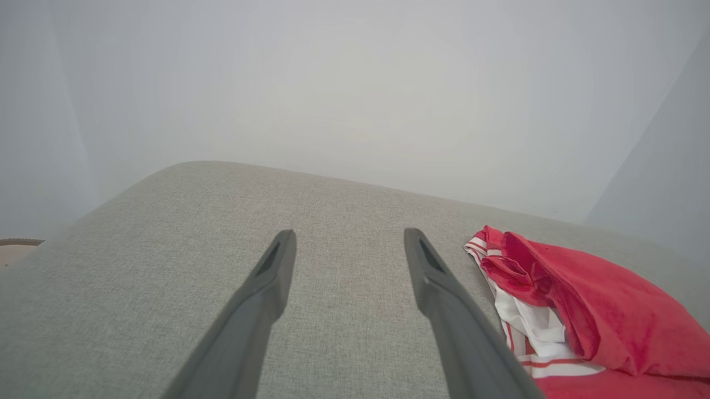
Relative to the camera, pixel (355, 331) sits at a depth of 22.6 centimeters.
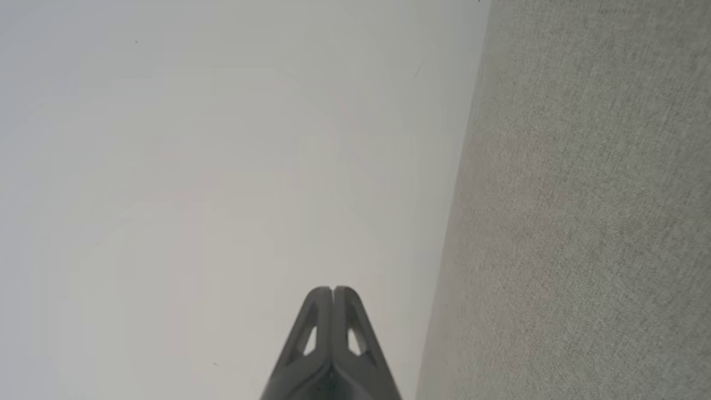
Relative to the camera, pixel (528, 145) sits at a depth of 25.7 centimeters.
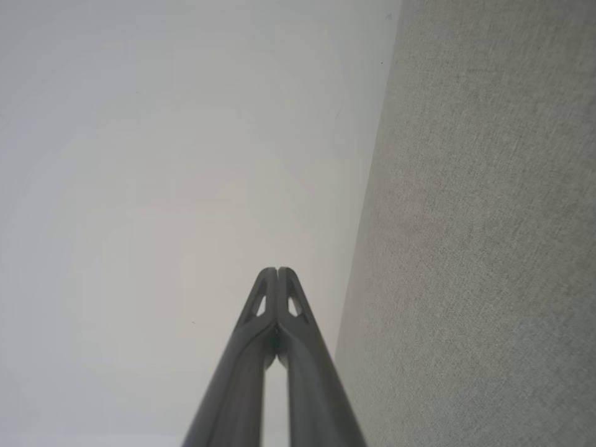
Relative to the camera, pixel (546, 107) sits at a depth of 14.3 centimeters.
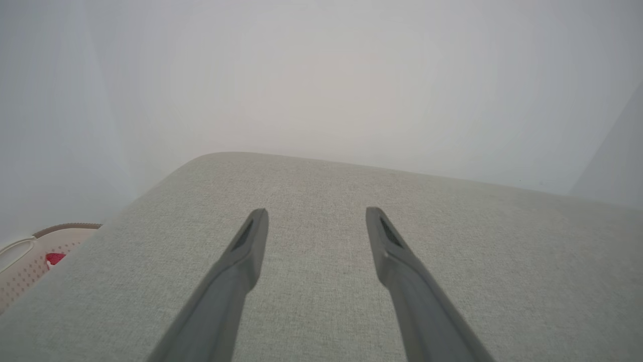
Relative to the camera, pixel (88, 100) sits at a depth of 61.1 centimeters.
